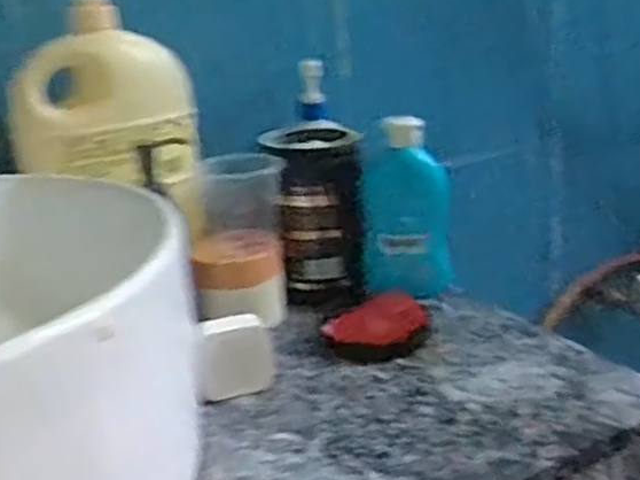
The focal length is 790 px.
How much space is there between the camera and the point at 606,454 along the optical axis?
49.1cm

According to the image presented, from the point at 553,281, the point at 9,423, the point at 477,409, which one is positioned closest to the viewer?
the point at 9,423

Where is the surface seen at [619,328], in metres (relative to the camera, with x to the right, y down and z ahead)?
(0.434, 0.128, 1.143)

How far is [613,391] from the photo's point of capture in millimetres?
531

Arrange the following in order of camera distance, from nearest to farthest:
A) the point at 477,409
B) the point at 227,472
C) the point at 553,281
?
1. the point at 227,472
2. the point at 477,409
3. the point at 553,281

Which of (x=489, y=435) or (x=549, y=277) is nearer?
(x=489, y=435)

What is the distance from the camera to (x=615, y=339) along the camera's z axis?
45.77 inches

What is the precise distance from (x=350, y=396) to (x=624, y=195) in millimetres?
757

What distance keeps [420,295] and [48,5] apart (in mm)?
415

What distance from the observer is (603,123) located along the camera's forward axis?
116.0 centimetres

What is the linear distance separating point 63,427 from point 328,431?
0.17 meters

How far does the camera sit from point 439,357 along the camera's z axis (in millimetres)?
594

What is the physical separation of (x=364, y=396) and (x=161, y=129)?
30.1cm

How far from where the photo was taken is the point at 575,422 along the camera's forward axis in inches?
19.88

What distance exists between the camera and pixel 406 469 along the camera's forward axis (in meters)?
0.47

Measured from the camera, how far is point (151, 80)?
2.165 feet

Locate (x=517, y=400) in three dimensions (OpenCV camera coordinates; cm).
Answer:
(13.3, 10.7, 53.6)

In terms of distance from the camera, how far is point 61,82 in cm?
63.0

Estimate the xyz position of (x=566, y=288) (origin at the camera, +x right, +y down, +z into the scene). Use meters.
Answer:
(0.367, 0.072, 1.173)

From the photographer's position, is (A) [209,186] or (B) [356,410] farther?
(A) [209,186]

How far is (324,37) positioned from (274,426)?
0.52 metres

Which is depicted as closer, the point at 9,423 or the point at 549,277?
the point at 9,423

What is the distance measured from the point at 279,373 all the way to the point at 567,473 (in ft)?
0.69
